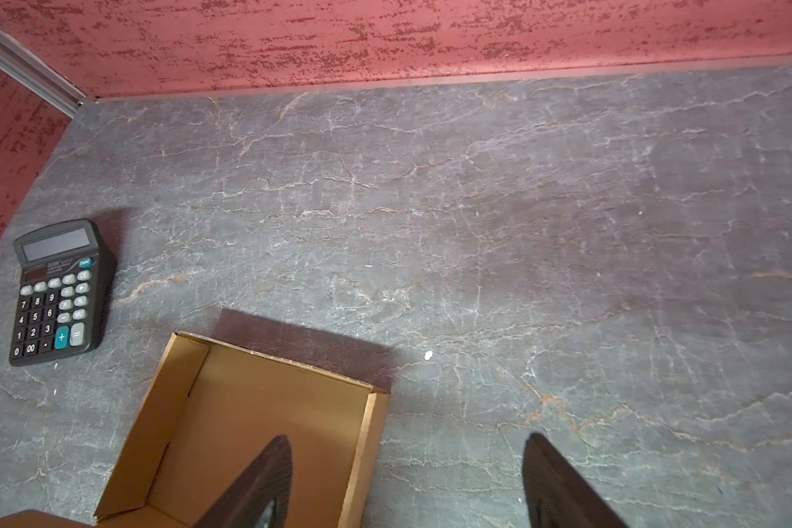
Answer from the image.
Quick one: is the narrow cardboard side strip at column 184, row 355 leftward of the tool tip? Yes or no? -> yes
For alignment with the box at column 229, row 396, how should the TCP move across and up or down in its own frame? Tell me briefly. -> Move 6.3 inches to the left and 6.1 inches down.
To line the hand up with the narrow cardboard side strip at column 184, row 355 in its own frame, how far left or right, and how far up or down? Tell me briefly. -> It's 7.9 inches to the left and 4.7 inches down.
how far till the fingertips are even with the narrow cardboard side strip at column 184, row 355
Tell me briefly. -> Roughly 7.1 inches.
